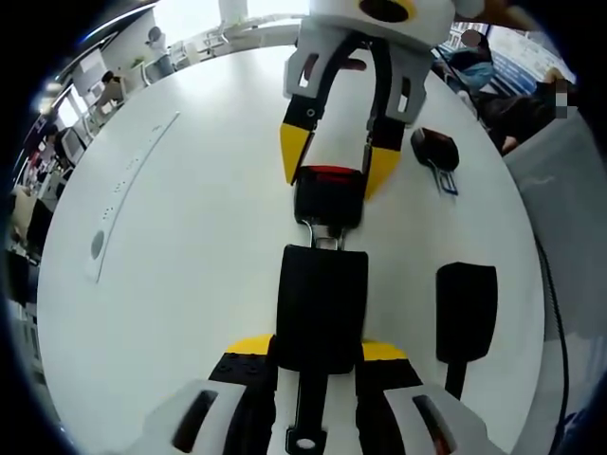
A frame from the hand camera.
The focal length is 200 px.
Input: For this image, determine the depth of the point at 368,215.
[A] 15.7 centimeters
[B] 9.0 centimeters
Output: A
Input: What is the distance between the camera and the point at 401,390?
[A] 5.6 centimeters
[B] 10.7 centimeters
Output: A
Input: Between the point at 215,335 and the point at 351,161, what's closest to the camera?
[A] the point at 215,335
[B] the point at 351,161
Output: A
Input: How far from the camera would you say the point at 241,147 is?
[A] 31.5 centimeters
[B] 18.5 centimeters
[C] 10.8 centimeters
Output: B
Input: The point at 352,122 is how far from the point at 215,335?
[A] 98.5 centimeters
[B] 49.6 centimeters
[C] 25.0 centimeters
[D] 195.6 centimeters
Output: C
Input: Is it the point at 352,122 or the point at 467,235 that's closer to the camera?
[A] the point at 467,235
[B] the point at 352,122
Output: A
